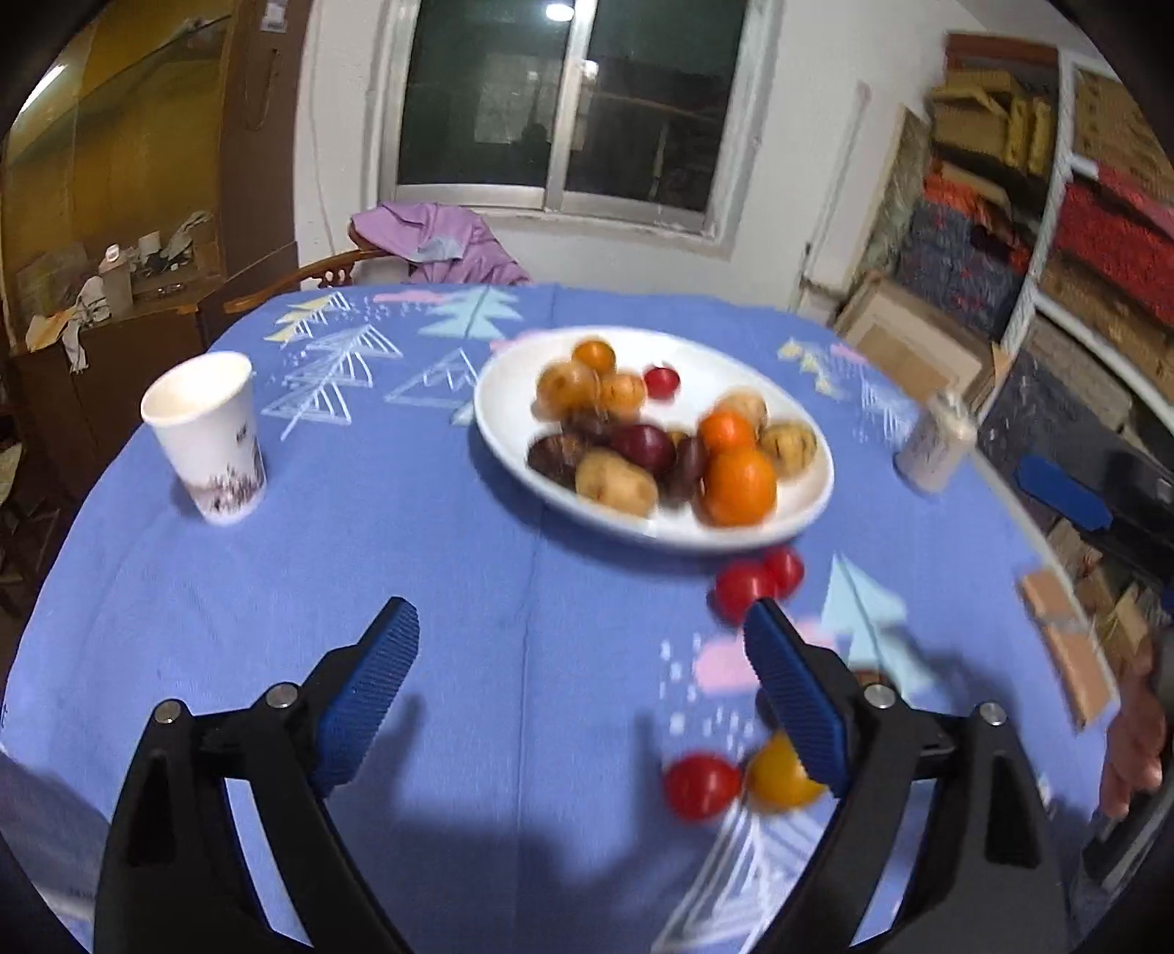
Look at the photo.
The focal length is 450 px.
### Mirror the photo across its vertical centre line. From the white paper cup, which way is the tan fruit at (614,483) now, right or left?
left

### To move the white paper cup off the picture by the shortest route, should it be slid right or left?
left

